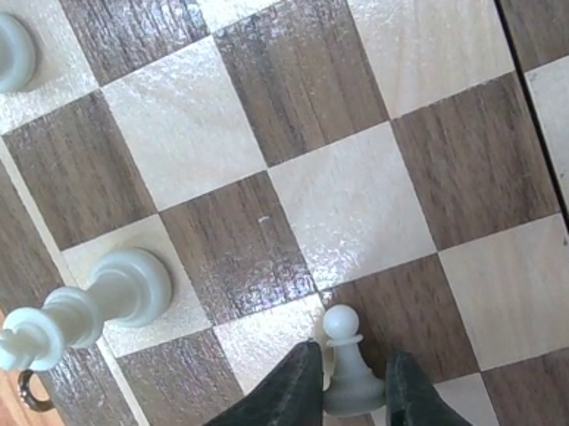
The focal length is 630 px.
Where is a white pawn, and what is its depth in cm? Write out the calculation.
Location: (356, 390)
Endpoints: (352, 308), (354, 414)
Apparent span = √((354 - 352)² + (414 - 308)²) = 106 px
True span ≈ 2.4 cm
Distance from the camera = focal length × true span / apparent span = 630 × 2.4 / 106 = 14.3 cm
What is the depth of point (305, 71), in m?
0.134
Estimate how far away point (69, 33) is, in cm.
14.0
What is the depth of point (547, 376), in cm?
14.6
